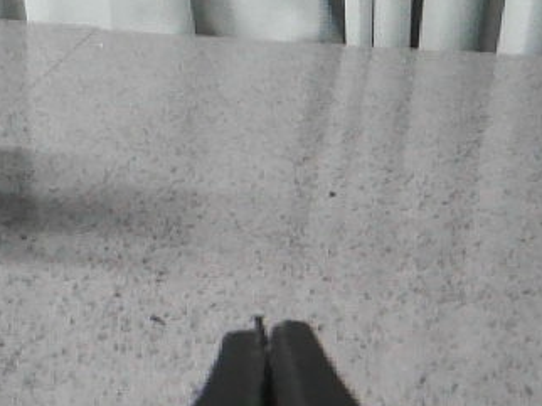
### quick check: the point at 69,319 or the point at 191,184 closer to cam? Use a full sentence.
Between the point at 69,319 and the point at 191,184, the one more in the foreground is the point at 69,319.

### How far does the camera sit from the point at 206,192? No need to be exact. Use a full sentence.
The range from the camera to the point at 206,192 is 37 cm.

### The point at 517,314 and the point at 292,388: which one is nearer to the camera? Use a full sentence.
Comparing how far the point at 517,314 and the point at 292,388 are from the camera, the nearer is the point at 292,388.

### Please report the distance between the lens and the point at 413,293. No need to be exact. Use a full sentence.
The camera is separated from the point at 413,293 by 30 cm.

